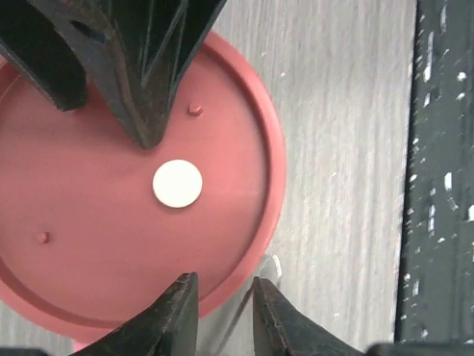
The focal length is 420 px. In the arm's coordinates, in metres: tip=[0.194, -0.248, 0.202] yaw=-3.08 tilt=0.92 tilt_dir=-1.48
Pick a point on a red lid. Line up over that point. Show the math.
Red lid: pixel (79, 247)
Spot straight below the gripper: (226, 279)
Gap right in the picture ≈ -0.065 m
Gap up in the picture ≈ 0.013 m
Picture right, in the arm's axes = (cos(yaw), sin(yaw)) = (cos(-3.08), sin(-3.08)) = (-0.998, -0.062)
Picture up, in the arm's axes = (-sin(yaw), cos(yaw)) = (0.062, -0.998)
Move = gap right · picture right + gap up · picture up = -0.065 · (-0.998, -0.062) + 0.013 · (0.062, -0.998) = (0.066, -0.009) m
New position = tip + move = (0.194, -0.248) + (0.066, -0.009) = (0.260, -0.257) m
Distance to move = √(0.066² + (-0.009)²) = 0.067 m
Lined up to begin with (within 0.02 m)? 0.067 ≥ 0.02, so no
